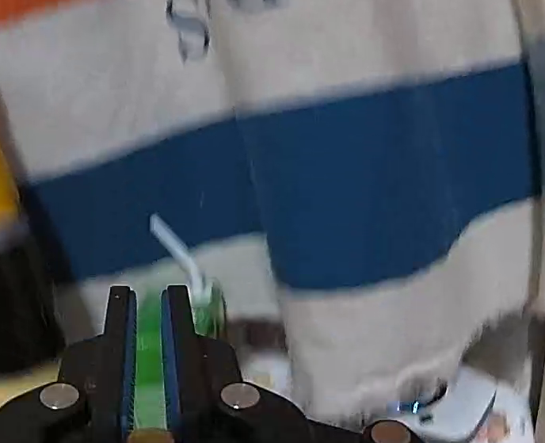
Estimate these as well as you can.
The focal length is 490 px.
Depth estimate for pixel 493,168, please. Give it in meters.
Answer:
0.206
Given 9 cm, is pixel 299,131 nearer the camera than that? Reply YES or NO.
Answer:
NO
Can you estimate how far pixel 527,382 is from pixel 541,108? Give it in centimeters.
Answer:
16.9
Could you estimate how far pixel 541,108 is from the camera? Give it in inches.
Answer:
7.6
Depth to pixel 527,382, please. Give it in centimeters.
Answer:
26.6
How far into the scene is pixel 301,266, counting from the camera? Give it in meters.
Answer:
0.170
